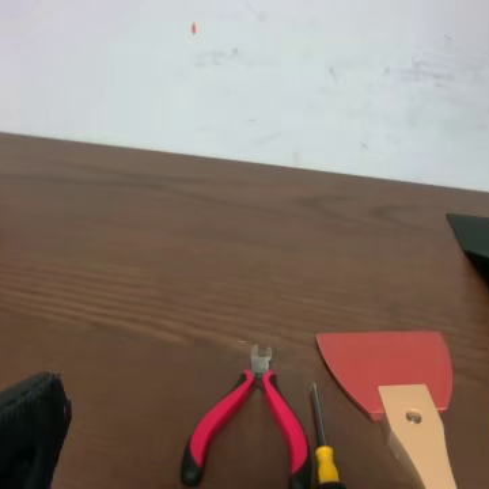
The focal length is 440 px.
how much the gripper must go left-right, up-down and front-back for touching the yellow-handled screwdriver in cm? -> 2.2 right, 14.6 down and 10.2 forward
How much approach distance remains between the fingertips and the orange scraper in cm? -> 16.8
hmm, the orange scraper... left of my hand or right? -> right
